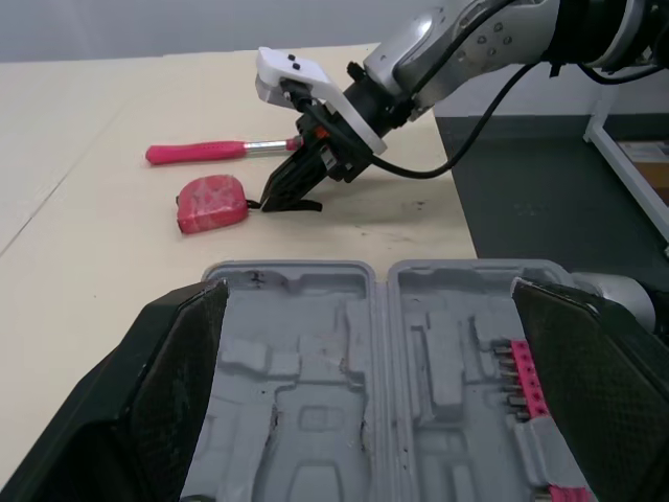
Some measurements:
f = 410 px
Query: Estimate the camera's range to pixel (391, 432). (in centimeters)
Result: 20.6 centimeters
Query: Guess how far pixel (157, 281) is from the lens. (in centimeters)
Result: 30.8 centimeters
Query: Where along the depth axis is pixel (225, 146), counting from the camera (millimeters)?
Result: 416 millimeters
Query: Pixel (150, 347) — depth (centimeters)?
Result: 6.5 centimeters
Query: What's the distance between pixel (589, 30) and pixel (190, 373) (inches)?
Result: 12.2 inches
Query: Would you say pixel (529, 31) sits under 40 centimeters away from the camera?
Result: yes
